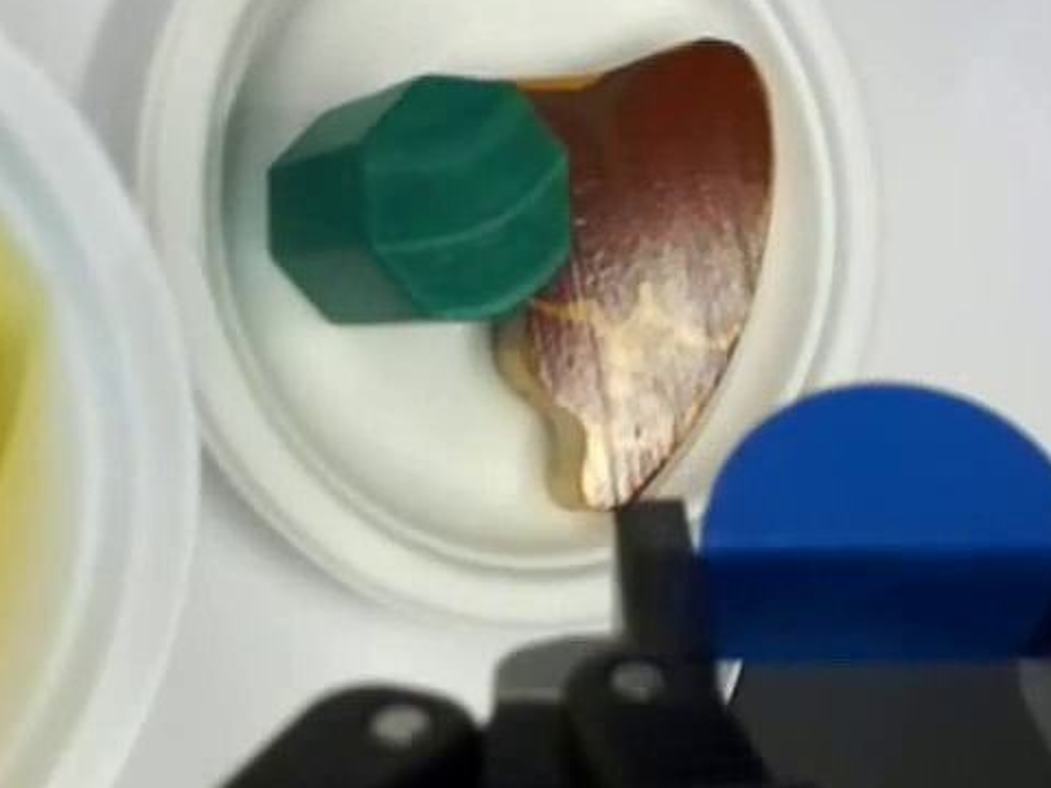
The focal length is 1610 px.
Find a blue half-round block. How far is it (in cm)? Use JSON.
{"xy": [896, 500], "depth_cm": 15.7}
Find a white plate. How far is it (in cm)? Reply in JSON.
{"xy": [386, 449], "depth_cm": 29.0}
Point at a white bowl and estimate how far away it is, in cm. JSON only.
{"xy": [128, 515], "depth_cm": 21.7}
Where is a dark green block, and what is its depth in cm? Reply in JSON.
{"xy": [432, 204], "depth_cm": 25.0}
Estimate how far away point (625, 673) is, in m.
0.127
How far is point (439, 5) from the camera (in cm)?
28.9
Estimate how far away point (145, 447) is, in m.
0.217
